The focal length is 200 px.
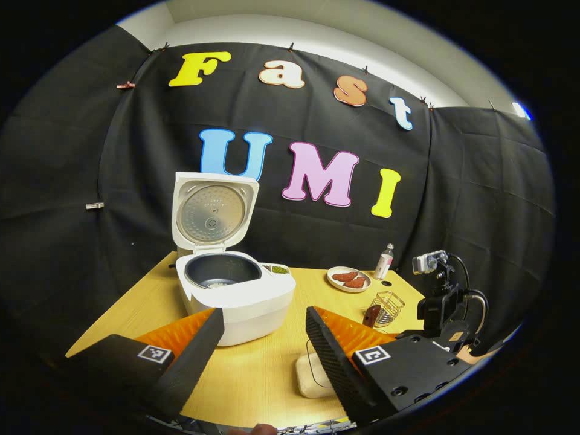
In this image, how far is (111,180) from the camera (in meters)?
0.600

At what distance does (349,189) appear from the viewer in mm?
940

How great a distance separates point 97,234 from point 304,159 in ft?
3.540

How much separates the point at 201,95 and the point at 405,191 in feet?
4.106

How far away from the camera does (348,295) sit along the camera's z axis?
2.188 feet

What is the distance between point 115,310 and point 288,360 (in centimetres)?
47.2

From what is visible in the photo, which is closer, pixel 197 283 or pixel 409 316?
pixel 197 283

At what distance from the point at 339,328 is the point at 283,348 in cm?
36.7

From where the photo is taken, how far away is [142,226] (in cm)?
71.0

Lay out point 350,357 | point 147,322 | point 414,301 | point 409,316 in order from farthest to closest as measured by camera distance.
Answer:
1. point 414,301
2. point 409,316
3. point 147,322
4. point 350,357

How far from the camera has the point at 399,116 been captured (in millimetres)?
894

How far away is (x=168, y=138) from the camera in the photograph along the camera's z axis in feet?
2.242

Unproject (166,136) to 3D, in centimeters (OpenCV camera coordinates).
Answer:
(-54.6, -43.3, 67.6)

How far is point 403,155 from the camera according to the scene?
3.153 feet

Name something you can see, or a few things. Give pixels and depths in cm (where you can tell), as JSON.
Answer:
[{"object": "holder", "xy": [389, 300]}, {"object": "white rice cooker", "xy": [238, 299], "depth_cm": 30.9}]

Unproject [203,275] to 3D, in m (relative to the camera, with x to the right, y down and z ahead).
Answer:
(-0.246, 0.193, 0.496)

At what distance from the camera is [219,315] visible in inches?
5.10

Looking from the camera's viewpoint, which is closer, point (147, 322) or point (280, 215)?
point (147, 322)
